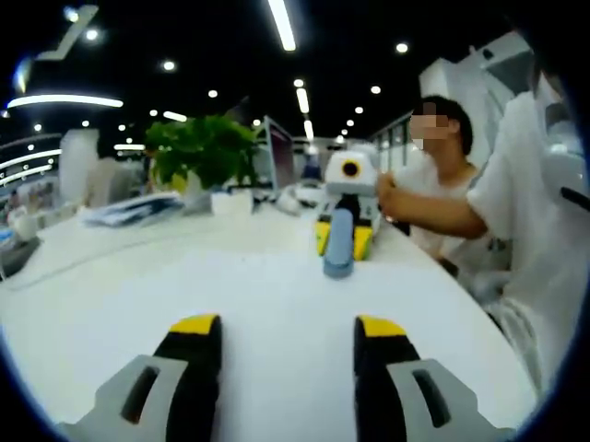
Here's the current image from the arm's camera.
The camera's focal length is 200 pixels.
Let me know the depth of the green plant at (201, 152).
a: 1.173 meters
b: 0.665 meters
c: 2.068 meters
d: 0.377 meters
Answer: d: 0.377 meters
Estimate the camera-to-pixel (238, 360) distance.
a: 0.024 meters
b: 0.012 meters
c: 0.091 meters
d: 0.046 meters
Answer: c: 0.091 meters
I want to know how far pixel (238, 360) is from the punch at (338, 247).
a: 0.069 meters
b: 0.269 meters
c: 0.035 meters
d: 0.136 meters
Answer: d: 0.136 meters
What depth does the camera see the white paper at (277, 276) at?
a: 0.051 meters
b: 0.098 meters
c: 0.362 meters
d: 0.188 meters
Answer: d: 0.188 meters
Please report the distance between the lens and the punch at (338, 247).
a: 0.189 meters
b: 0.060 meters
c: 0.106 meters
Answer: a: 0.189 meters
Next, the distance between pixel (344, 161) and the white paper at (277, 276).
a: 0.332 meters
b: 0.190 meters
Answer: b: 0.190 meters
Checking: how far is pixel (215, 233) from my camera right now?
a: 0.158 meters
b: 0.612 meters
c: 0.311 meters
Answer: c: 0.311 meters
